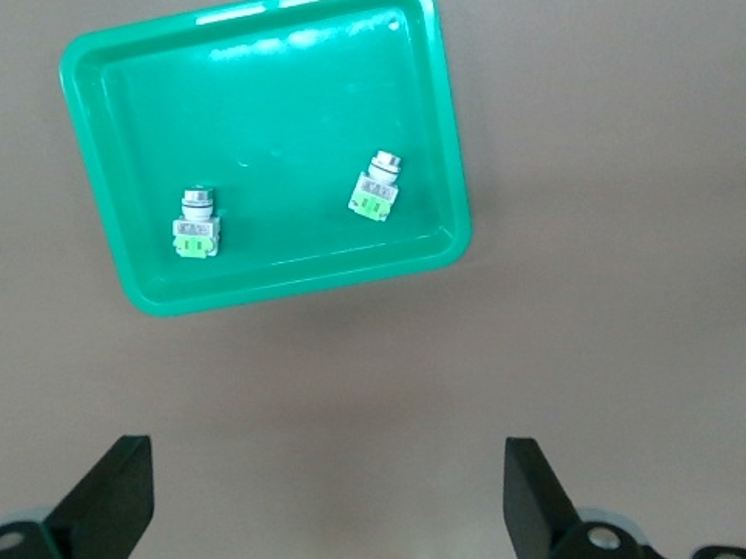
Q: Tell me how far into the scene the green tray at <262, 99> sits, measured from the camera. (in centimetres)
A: 54.8
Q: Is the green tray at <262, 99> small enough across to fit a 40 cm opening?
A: yes
